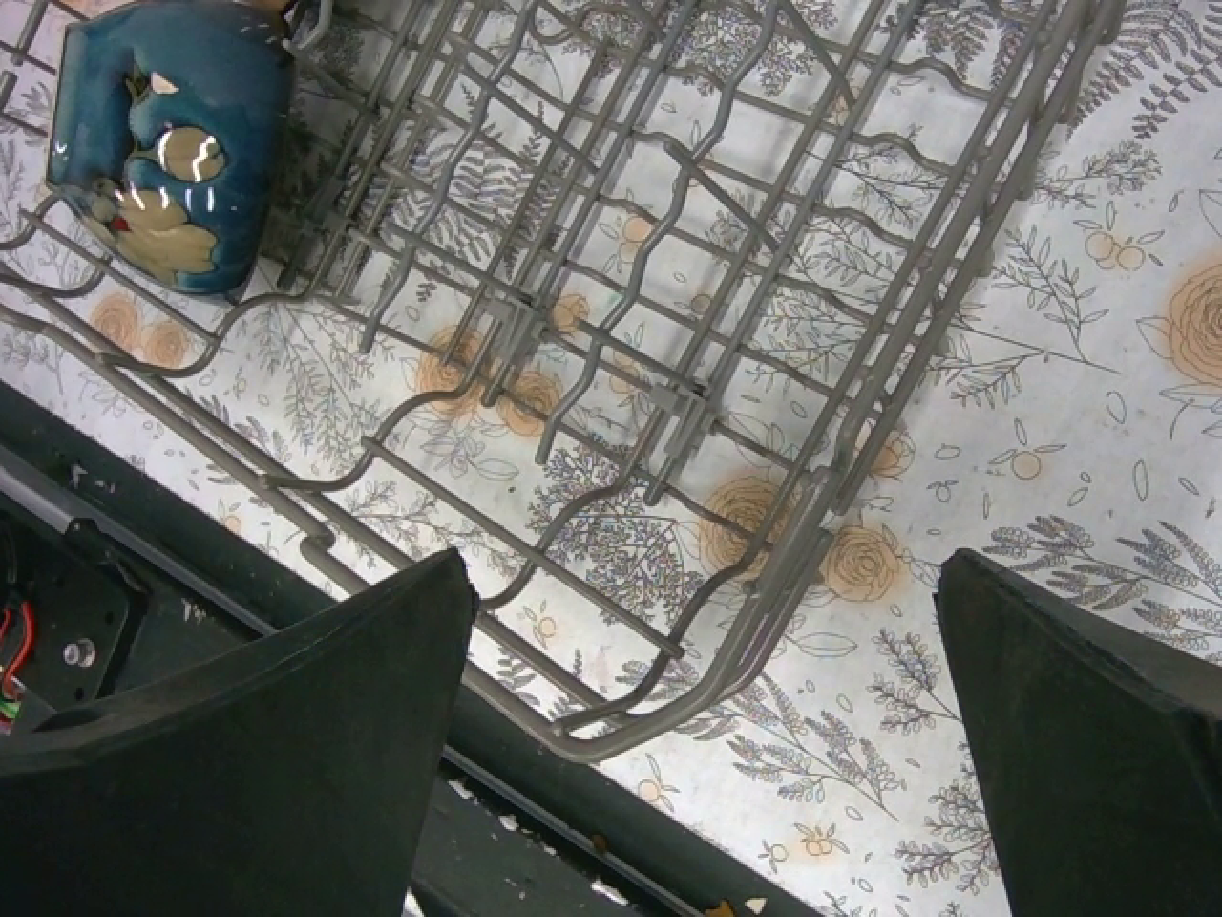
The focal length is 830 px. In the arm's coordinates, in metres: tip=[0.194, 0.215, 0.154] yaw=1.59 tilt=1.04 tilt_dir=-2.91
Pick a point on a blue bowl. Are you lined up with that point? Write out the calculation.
Blue bowl: pixel (178, 65)
Going straight down, the gripper lands at: (853, 570)
Gap right in the picture ≈ -0.215 m
Gap up in the picture ≈ 0.178 m
Picture right, in the arm's axes = (cos(yaw), sin(yaw)) = (cos(1.59), sin(1.59)) = (-0.019, 1.000)
Picture up, in the arm's axes = (-sin(yaw), cos(yaw)) = (-1.000, -0.019)
Move = gap right * picture right + gap up * picture up = -0.215 * (-0.019, 1.000) + 0.178 * (-1.000, -0.019) = (-0.174, -0.218) m
Target = tip + move = (0.194, 0.215) + (-0.174, -0.218) = (0.020, -0.003) m
Length of the move = sqrt((-0.174)^2 + (-0.218)^2) = 0.279 m
Lined up (within 0.02 m)? 0.279 >= 0.02, so no
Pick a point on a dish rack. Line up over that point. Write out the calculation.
Dish rack: pixel (438, 81)
Going straight down, the gripper lands at: (853, 570)
Gap right in the picture ≈ -0.173 m
Gap up in the picture ≈ 0.214 m
Picture right, in the arm's axes = (cos(yaw), sin(yaw)) = (cos(1.59), sin(1.59)) = (-0.019, 1.000)
Picture up, in the arm's axes = (-sin(yaw), cos(yaw)) = (-1.000, -0.019)
Move = gap right * picture right + gap up * picture up = -0.173 * (-0.019, 1.000) + 0.214 * (-1.000, -0.019) = (-0.211, -0.177) m
Target = tip + move = (0.194, 0.215) + (-0.211, -0.177) = (-0.017, 0.038) m
Length of the move = sqrt((-0.211)^2 + (-0.177)^2) = 0.275 m
Already lined up (within 0.02 m)? 0.275 >= 0.02, so no
